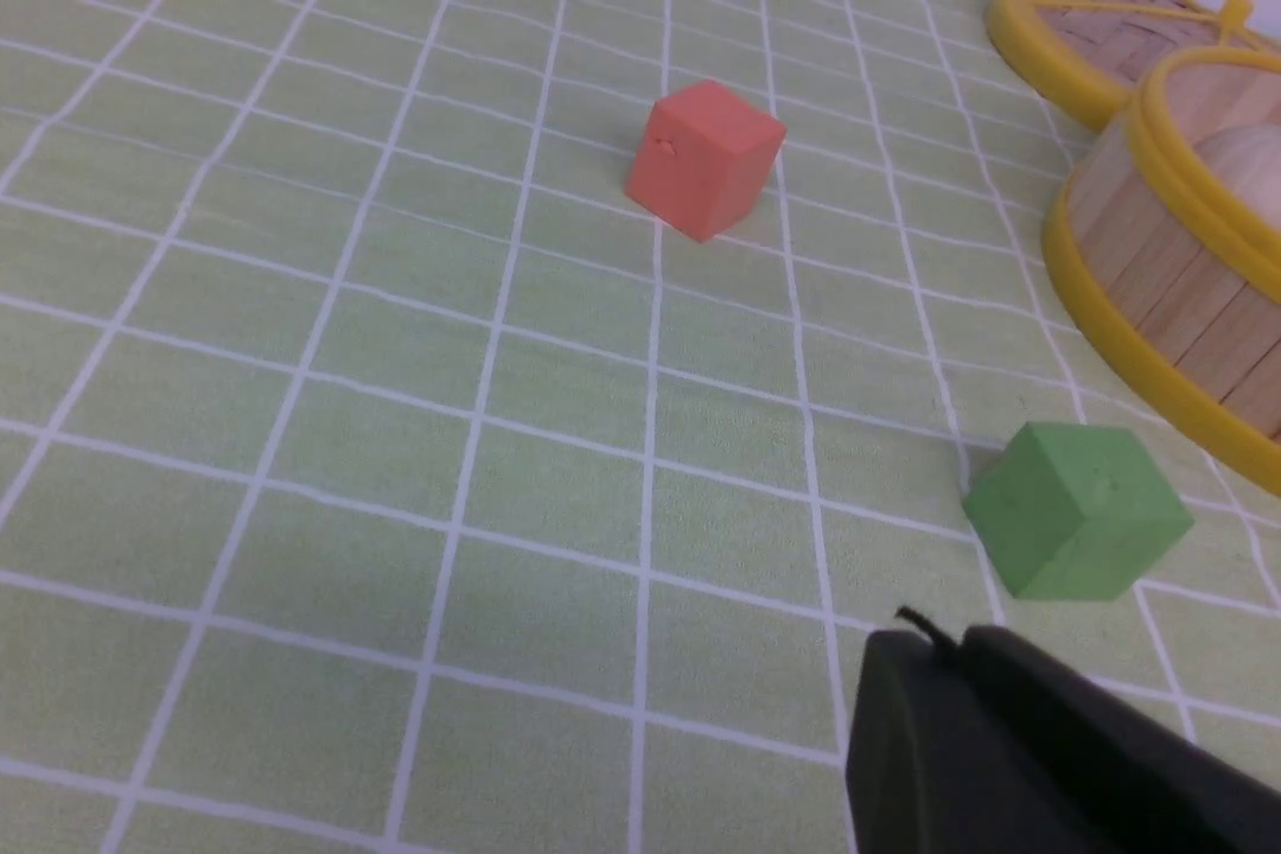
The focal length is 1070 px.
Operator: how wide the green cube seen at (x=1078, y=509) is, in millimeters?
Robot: Around 52 mm
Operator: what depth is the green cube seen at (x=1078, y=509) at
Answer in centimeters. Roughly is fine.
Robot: Around 27 cm
